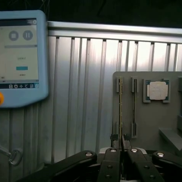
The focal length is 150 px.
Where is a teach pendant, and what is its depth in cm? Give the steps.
Position in the image: (15, 57)
Edges: (18, 11), (18, 107)
Size in pixels = 107 - 11 = 96 px
Physical size ≈ 22.6 cm
Distance = focal length · physical size / size in pixels = 150 · 22.6 / 96 = 35.3 cm
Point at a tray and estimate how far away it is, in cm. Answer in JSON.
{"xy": [155, 125], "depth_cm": 37.4}
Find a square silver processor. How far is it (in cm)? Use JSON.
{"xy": [158, 91], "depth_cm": 35.7}
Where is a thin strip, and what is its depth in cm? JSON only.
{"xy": [134, 102], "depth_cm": 36.6}
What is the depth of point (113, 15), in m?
1.158
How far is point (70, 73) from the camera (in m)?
0.384
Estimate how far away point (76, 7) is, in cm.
118.2
